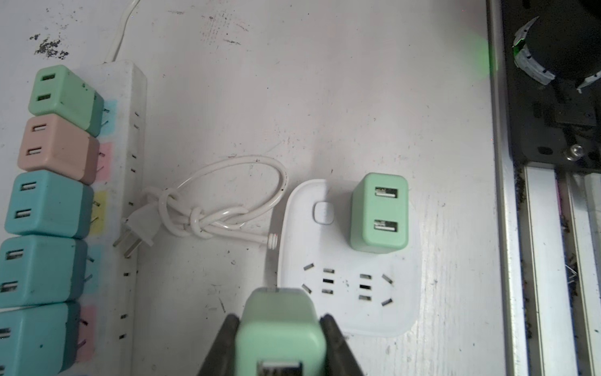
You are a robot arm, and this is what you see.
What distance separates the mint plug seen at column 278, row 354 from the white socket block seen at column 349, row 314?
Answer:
12.4 cm.
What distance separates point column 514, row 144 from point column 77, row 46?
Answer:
46.6 cm.
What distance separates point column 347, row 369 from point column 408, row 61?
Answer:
27.3 cm.
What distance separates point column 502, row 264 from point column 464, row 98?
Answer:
13.6 cm.
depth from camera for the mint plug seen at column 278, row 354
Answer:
7.7 cm.
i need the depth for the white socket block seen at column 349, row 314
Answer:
19.0 cm.
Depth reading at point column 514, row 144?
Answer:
23.9 cm.
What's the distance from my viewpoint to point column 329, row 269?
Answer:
19.7 cm.
